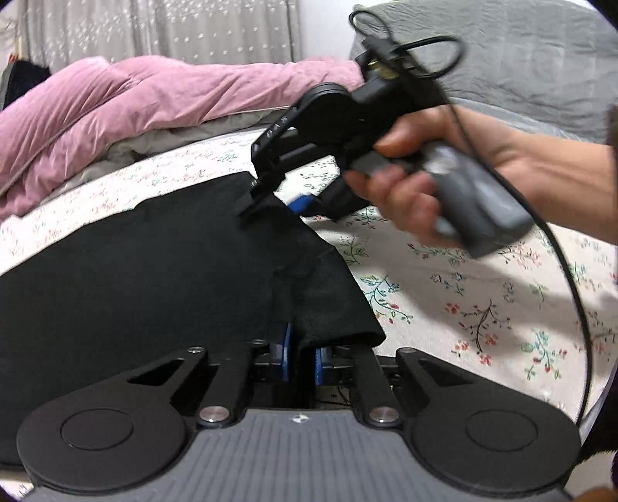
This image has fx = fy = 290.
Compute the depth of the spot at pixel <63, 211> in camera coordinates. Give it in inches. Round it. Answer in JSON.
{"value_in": 15}
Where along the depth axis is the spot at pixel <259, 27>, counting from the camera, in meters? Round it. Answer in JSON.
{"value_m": 1.77}
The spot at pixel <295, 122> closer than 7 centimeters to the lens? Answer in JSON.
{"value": false}
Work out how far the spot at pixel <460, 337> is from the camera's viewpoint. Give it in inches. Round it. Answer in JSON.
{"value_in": 6}
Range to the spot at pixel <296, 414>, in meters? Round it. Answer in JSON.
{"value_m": 0.06}
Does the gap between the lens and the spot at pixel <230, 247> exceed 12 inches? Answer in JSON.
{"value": false}
